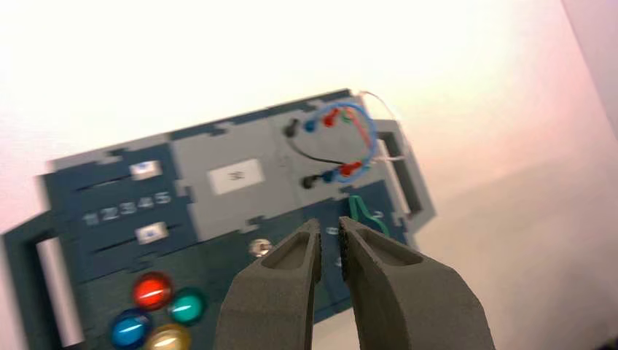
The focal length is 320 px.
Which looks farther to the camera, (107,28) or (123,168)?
(107,28)

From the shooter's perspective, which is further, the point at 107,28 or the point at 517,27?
the point at 517,27

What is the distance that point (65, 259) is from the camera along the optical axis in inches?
10.29

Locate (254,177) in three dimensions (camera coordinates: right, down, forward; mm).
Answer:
(-53, 0, 313)

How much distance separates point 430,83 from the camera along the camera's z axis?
488 millimetres

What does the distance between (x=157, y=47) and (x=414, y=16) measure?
1.270ft

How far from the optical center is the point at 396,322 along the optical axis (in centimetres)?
7.3

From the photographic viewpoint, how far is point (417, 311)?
7.0 cm

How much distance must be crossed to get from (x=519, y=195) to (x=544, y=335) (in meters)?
0.21

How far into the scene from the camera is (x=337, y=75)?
45.0cm

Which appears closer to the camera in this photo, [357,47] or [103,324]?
[103,324]

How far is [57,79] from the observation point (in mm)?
357

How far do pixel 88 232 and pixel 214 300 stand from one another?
0.12m

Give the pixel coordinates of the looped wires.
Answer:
(374,142)

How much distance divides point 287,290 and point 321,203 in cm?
24.9

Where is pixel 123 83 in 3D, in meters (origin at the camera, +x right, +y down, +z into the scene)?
(-0.221, -0.113, 0.375)

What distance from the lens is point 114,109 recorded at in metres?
0.37

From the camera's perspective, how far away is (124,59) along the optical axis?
14.97 inches
